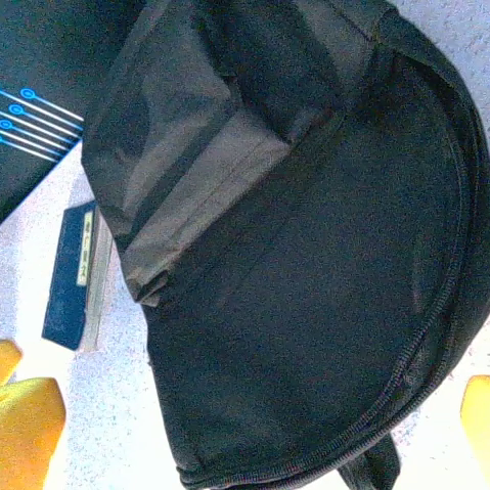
For the fingertips to be even with the strap near x=372, y=471, the arm must advance nine centimetres.
The arm brings its fingertips to the bag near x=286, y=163 by translating the gripper two centimetres to the right, zero centimetres up and twenty-one centimetres forward.
The arm's lateral step to align the jaws with the strap near x=372, y=471 is seven centimetres to the right.
